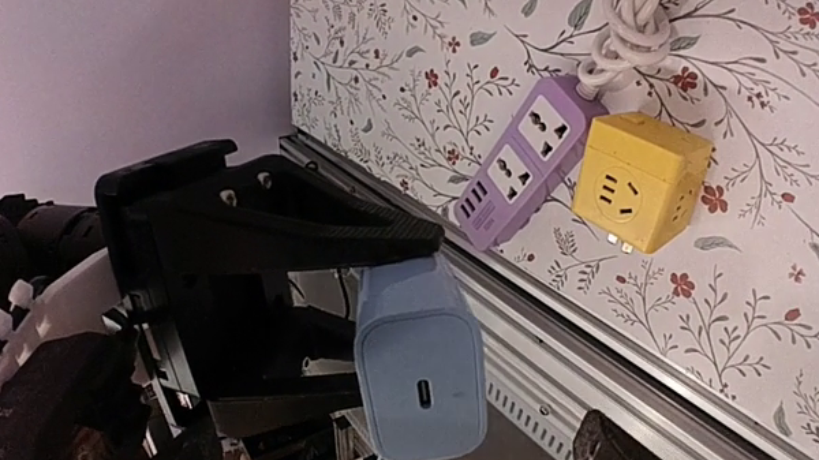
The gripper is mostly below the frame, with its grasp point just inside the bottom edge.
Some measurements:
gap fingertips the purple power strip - 255 mm
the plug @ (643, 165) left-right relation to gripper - Right
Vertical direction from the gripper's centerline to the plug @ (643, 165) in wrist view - Up
